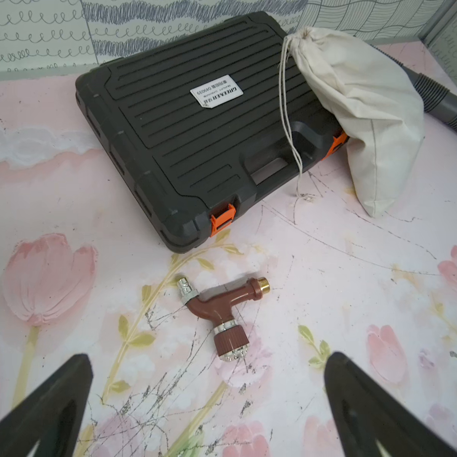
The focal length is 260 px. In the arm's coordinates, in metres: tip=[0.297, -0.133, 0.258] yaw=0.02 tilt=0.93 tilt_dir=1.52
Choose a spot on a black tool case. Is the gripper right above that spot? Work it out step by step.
Black tool case: pixel (201, 160)
Where the gripper would land: (189, 360)
Offset right in the image ≈ 0.006 m
Offset up in the image ≈ 0.210 m
Image right, in the arm's axes = (cos(yaw), sin(yaw)) = (cos(0.02), sin(0.02)) = (1.000, 0.020)
Image up, in the arm's axes = (-sin(yaw), cos(yaw)) = (-0.020, 1.000)
Move = offset right × image right + offset up × image up = 0.006 × (1.000, 0.020) + 0.210 × (-0.020, 1.000) = (0.002, 0.210) m
Goal = tip + move = (0.297, -0.133) + (0.002, 0.210) = (0.299, 0.077) m
Distance to move = √(0.002² + 0.210²) = 0.210 m
Lined up (within 0.02 m)? 0.210 ≥ 0.02, so no
